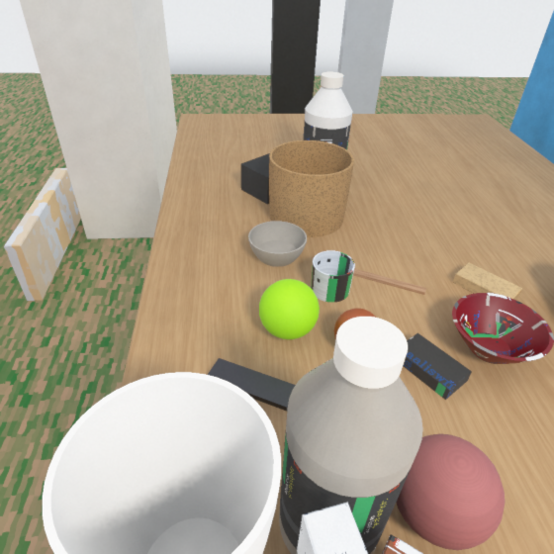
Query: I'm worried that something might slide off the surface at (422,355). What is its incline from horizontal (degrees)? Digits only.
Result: 0
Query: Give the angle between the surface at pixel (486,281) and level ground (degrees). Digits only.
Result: 1
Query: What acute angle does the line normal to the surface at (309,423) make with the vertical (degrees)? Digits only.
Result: 59
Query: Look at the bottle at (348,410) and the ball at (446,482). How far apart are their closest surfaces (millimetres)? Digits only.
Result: 6
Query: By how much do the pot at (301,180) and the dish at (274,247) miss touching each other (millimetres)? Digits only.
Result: 14
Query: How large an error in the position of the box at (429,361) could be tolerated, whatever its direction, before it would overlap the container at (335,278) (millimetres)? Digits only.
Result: 85
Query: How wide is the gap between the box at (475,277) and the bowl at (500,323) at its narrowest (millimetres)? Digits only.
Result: 30
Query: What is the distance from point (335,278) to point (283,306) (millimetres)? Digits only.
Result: 83
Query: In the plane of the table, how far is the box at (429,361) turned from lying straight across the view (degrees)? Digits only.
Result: 51
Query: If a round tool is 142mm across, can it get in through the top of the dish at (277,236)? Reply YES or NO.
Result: NO.
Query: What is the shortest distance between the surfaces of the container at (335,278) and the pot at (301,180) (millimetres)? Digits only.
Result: 78
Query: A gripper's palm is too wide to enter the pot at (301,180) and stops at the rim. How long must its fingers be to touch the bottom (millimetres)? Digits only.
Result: 81
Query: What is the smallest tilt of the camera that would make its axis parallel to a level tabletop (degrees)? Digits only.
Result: 39
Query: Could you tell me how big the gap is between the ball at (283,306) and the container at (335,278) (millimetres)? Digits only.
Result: 30
